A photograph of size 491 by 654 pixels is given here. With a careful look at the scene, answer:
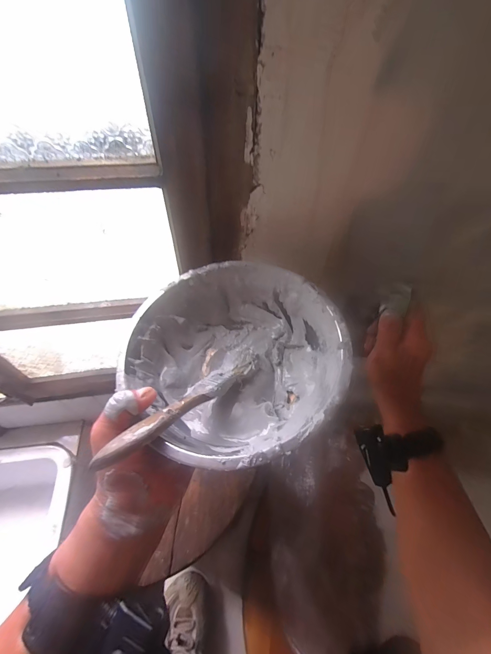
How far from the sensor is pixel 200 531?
0.317m

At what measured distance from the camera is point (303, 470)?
63.3 centimetres

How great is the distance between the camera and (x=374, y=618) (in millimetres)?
494

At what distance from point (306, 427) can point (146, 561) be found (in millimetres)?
166

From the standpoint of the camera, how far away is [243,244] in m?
0.390

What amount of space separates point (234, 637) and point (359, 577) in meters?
0.253

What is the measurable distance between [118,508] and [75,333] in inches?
16.00

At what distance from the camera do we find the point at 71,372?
63.5cm

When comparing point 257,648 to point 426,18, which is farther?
point 257,648

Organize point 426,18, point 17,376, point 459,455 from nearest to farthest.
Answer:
1. point 426,18
2. point 17,376
3. point 459,455

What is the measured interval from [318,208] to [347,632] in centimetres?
65.5

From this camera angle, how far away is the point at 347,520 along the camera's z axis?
1.894ft

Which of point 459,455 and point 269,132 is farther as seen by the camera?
point 459,455

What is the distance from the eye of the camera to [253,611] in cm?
55.0

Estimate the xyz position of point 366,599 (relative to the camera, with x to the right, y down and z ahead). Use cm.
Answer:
(20.8, 46.7, 50.9)

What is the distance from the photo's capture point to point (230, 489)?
338 millimetres

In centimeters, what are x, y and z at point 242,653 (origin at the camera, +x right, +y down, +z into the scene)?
(-0.5, 58.0, 52.7)

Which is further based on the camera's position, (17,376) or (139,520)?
(17,376)

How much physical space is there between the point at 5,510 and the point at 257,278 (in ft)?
3.189

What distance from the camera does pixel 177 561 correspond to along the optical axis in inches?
12.02

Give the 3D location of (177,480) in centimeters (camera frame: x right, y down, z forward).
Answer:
(-5.8, 13.1, 25.3)

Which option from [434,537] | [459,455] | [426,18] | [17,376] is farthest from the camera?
[459,455]

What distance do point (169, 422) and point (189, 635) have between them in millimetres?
529
